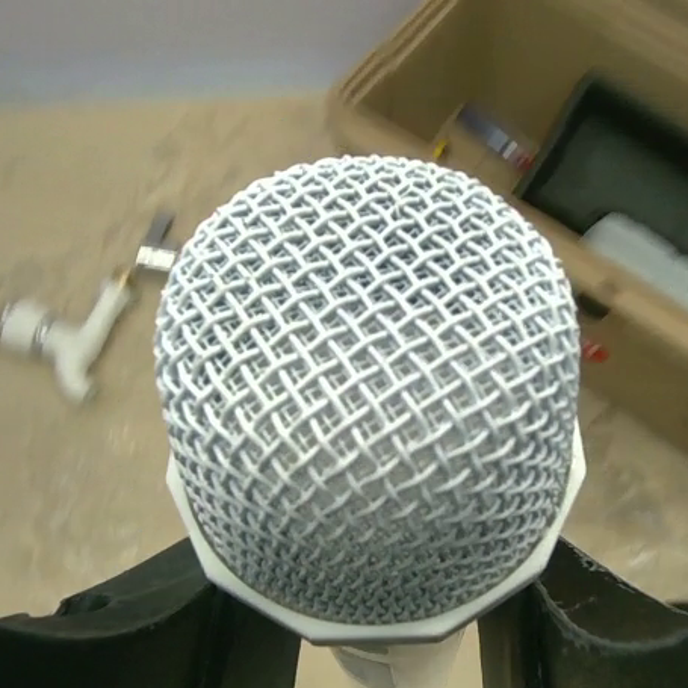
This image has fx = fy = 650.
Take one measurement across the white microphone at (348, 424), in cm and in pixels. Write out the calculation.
Real span ≈ 6.0 cm
Endpoints: (216, 583), (522, 217)
Span in the image = √((522 − 216)² + (583 − 217)²) = 477 px
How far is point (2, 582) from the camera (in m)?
0.445
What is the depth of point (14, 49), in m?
0.567
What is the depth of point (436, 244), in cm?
7.9
